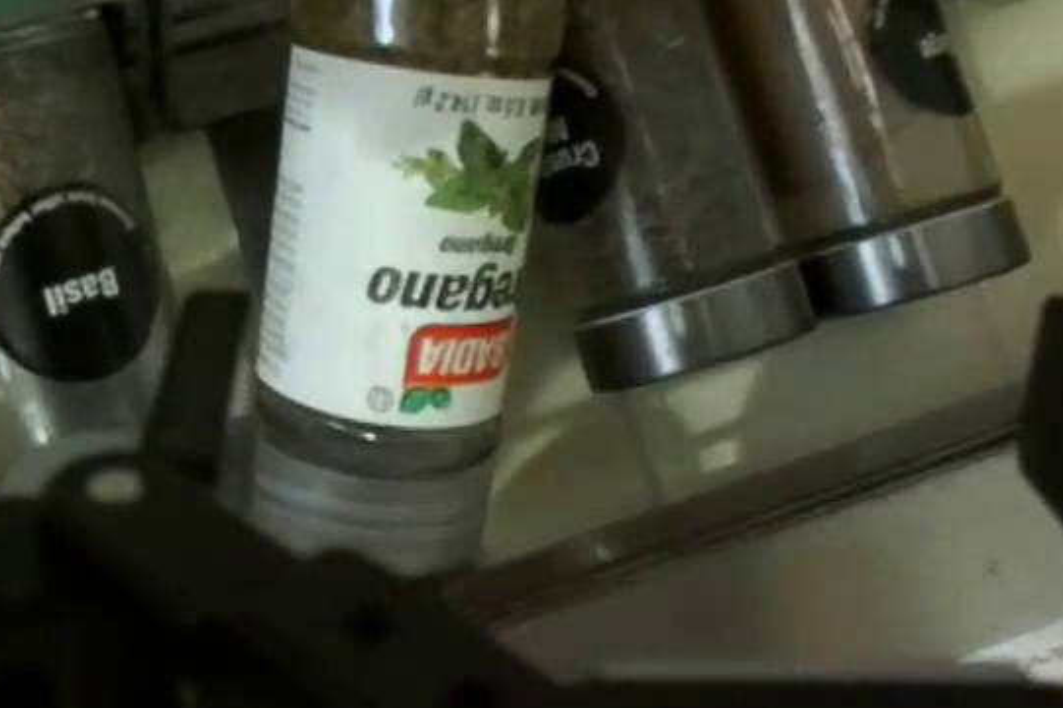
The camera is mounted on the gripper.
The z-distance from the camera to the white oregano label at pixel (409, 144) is 22.2 centimeters.
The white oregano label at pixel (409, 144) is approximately 4.0 centimeters in width.
